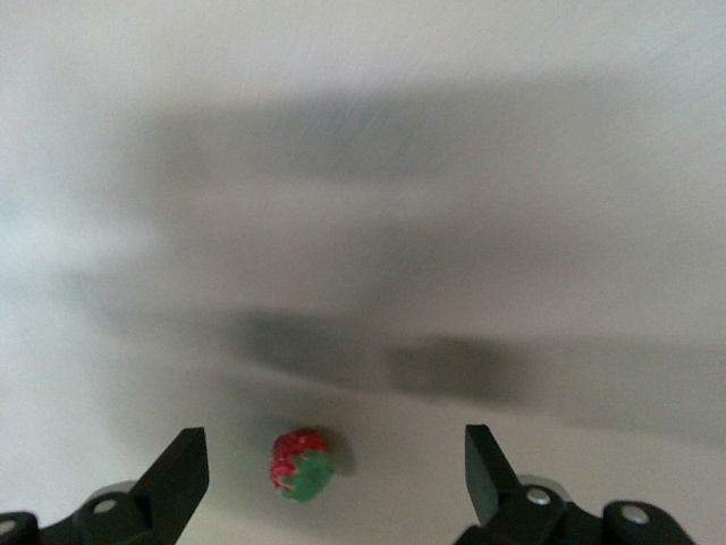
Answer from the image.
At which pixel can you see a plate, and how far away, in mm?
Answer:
not in this picture
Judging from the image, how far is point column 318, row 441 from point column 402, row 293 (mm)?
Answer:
97
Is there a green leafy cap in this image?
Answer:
yes
